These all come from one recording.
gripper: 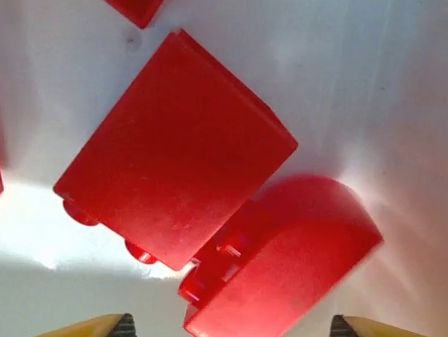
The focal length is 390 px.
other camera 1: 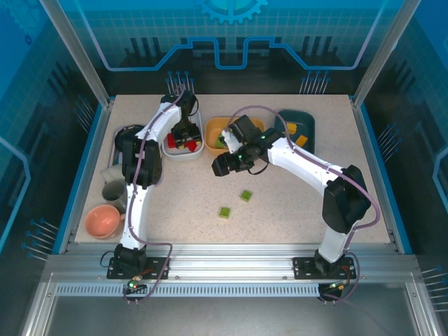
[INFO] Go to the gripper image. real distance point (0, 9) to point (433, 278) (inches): 6.0
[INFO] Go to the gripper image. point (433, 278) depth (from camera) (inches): 5.3
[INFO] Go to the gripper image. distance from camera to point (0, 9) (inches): 3.7
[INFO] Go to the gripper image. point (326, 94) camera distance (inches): 4.1
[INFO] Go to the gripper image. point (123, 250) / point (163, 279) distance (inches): 0.6
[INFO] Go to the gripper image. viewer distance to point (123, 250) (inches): 4.8
